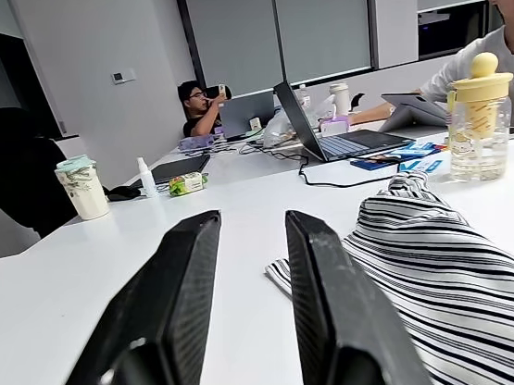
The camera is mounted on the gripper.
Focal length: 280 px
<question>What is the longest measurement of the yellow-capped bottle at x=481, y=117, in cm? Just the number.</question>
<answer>19.4</answer>
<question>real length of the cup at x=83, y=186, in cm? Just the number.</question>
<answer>15.1</answer>
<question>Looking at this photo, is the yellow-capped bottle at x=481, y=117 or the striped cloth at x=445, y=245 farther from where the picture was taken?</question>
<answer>yellow-capped bottle</answer>
